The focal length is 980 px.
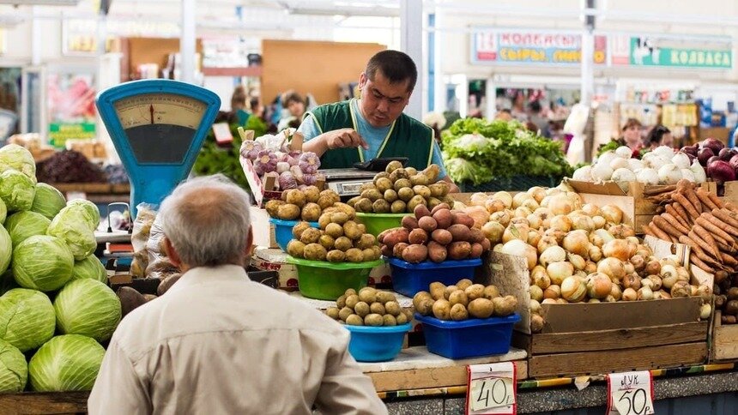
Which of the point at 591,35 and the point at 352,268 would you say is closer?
the point at 352,268

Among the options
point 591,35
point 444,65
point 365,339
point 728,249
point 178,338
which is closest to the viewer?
point 178,338

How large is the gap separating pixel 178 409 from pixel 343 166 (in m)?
2.56

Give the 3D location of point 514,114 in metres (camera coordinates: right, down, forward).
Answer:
(2.46, -1.58, 16.53)

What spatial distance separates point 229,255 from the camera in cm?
196

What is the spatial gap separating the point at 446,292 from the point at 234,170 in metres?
5.09

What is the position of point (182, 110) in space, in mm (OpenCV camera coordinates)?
(-749, -391, 3920)

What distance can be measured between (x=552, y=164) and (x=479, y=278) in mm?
3594

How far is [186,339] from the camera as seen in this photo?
6.11ft

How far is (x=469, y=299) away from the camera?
10.6ft

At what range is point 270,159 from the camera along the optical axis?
3727 millimetres

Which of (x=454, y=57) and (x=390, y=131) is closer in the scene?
(x=390, y=131)

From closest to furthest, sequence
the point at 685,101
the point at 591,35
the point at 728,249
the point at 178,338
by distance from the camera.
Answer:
1. the point at 178,338
2. the point at 728,249
3. the point at 591,35
4. the point at 685,101

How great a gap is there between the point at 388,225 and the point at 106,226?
1890 mm

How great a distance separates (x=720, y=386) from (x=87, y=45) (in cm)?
1683

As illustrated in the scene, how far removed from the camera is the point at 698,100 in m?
15.3

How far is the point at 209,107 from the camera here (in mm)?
3934

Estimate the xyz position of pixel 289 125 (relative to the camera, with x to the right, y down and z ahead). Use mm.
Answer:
(-764, -789, 9406)

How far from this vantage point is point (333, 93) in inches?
451

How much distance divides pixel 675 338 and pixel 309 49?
797cm

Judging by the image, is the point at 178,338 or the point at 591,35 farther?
the point at 591,35

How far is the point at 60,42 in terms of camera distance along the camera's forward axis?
744 inches

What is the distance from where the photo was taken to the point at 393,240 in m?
3.43
